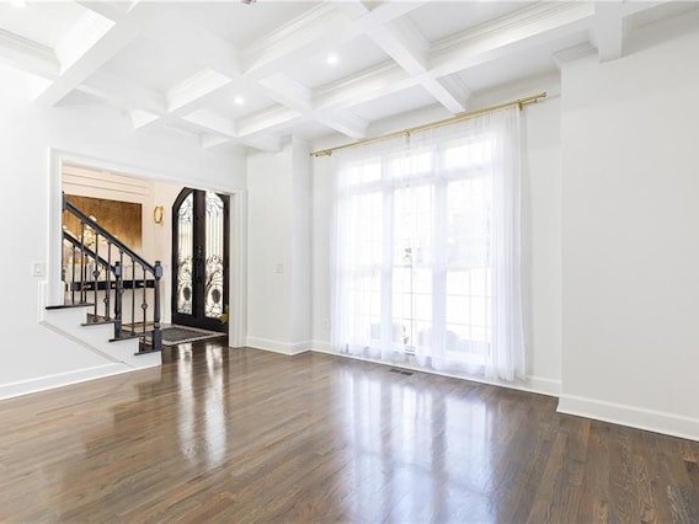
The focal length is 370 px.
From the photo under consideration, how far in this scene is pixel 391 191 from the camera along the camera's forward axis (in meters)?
4.48

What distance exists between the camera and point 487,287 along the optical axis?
3716 millimetres

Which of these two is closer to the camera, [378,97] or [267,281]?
[378,97]

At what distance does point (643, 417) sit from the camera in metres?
2.69

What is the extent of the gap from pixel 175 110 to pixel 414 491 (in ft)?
13.4

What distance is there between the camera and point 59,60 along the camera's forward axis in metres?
3.25

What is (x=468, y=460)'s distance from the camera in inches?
90.5

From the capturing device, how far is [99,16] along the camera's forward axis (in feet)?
8.95

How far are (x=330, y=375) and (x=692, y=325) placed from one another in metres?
3.19

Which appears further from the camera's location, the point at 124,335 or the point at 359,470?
the point at 124,335

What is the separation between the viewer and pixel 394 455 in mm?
2378

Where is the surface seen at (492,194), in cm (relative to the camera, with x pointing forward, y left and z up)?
(367, -145, 68)

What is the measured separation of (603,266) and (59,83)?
16.0ft

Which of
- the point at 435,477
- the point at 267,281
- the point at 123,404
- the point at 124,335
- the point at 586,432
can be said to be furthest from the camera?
the point at 267,281

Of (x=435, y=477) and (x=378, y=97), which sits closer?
(x=435, y=477)

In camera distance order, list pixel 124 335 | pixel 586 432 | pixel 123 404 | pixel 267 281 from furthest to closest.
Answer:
pixel 267 281 → pixel 124 335 → pixel 123 404 → pixel 586 432

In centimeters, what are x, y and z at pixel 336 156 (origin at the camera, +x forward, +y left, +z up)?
(508, 17, 145)

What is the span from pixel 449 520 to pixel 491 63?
3.51 m

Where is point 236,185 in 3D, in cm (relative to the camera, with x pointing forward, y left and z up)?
(563, 169, 116)

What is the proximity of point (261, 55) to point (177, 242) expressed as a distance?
221 inches

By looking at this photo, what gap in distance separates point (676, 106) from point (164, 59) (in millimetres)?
4173

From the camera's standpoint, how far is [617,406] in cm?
279

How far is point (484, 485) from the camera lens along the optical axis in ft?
6.68
